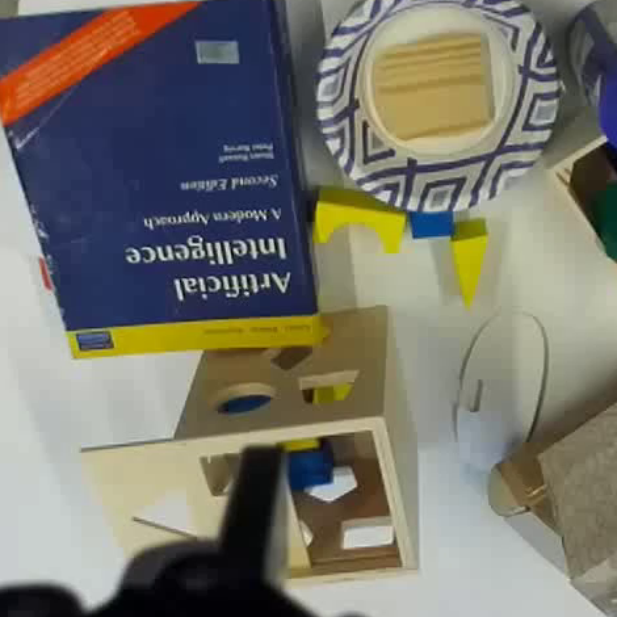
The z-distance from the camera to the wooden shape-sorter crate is 649 mm.
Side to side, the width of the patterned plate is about 152 mm.
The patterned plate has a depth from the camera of 629 mm.
